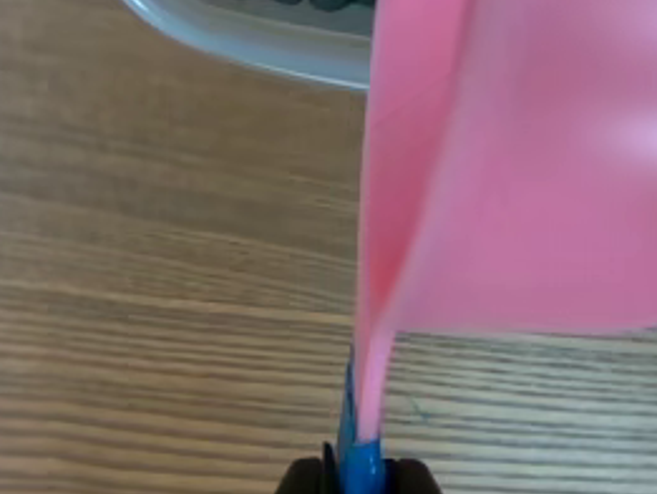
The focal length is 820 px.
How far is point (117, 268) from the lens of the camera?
11.12 inches

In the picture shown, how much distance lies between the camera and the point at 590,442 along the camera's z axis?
1.088 ft

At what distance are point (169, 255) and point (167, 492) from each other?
0.328ft

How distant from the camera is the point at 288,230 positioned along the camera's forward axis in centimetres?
28.2

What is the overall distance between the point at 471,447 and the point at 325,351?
75 mm

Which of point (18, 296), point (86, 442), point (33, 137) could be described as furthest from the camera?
point (86, 442)

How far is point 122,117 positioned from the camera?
0.858ft

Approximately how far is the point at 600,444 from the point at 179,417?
0.168m

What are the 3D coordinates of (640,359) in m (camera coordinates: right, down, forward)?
(0.122, 0.044, 0.317)

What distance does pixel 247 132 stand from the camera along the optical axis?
26.7 cm

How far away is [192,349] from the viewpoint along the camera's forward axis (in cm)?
29.8

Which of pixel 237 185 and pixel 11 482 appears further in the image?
pixel 11 482

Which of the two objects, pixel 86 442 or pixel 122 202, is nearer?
pixel 122 202

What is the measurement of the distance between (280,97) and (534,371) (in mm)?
145

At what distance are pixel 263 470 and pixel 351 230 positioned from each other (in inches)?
4.10

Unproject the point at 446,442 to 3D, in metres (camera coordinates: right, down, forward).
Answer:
(0.047, 0.076, 0.325)

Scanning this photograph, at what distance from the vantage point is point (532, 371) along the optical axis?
31.5 cm

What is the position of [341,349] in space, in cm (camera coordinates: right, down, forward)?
(0.5, 3.7, 30.3)

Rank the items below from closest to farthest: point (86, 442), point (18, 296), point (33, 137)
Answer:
1. point (33, 137)
2. point (18, 296)
3. point (86, 442)

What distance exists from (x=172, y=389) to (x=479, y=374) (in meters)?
0.115

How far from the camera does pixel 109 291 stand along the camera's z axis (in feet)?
0.937

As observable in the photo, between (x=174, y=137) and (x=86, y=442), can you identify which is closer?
(x=174, y=137)

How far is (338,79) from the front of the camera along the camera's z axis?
0.190 m
